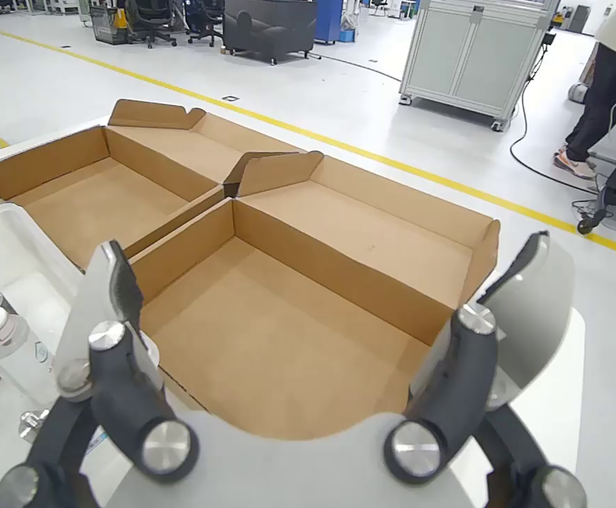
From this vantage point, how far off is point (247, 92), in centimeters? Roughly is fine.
263 cm.

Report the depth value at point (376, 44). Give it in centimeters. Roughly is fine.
454 cm.

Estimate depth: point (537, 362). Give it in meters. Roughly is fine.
0.09 m.

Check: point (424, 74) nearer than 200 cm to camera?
No.

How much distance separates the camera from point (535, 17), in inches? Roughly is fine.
74 in.

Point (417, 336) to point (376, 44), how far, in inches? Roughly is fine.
208 in.

